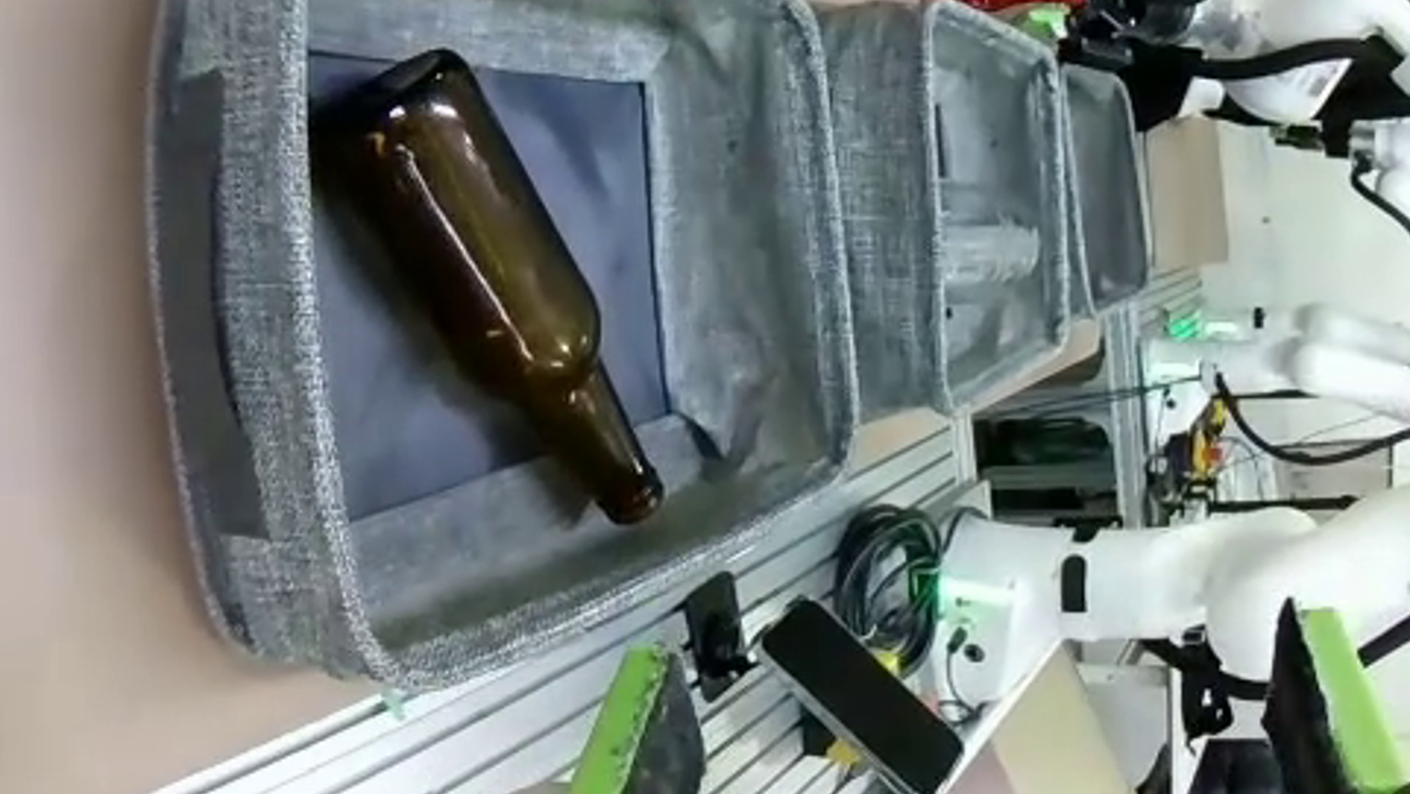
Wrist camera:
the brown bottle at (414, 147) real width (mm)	51
